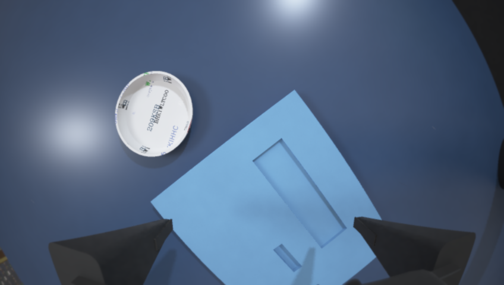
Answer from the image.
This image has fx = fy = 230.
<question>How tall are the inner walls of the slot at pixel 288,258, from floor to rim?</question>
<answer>approximately 0.5 centimeters</answer>
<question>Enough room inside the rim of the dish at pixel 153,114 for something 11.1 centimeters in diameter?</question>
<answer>no</answer>
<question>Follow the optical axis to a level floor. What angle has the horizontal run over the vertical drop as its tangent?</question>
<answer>approximately 3 degrees</answer>
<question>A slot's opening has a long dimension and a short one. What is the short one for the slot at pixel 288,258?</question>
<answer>approximately 0.9 centimeters</answer>
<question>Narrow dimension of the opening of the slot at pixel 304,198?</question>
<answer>approximately 2.7 centimeters</answer>
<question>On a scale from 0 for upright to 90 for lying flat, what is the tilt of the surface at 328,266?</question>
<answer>approximately 90 degrees</answer>
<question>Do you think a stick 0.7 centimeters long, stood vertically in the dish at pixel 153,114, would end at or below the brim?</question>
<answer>yes</answer>
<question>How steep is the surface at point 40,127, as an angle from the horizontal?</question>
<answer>approximately 0 degrees</answer>
